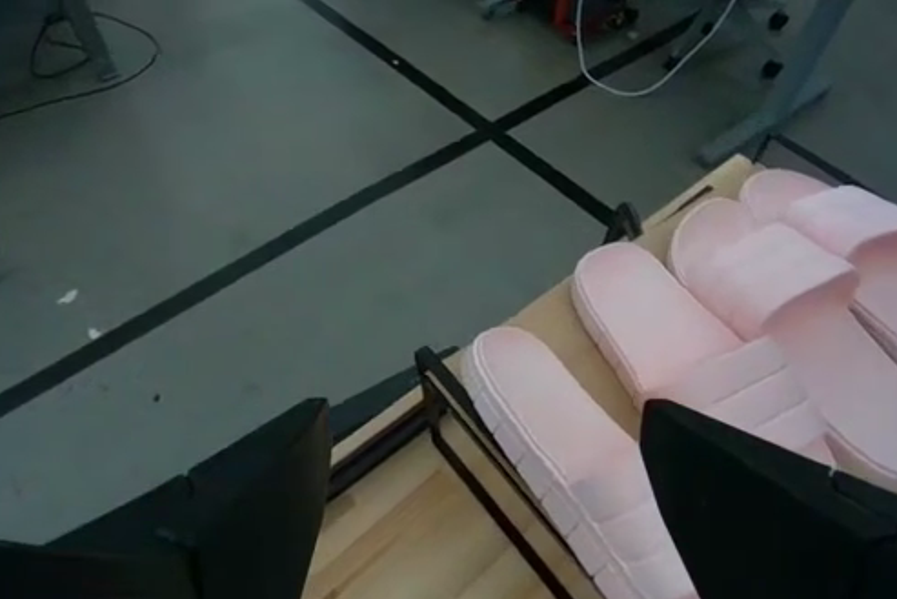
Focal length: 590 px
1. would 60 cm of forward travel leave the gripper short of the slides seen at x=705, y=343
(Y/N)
N
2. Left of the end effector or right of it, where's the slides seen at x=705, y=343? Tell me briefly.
For the slides seen at x=705, y=343, it's right.
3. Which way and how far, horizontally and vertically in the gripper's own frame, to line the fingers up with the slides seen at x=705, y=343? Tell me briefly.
The gripper should go 18.1 cm right and 9.6 cm down.
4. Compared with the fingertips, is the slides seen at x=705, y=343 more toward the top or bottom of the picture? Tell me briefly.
The slides seen at x=705, y=343 is nearer the top of the picture than the fingertips.
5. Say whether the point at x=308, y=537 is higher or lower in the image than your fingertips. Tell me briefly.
In the image, the point at x=308, y=537 appears lower than the fingertips.
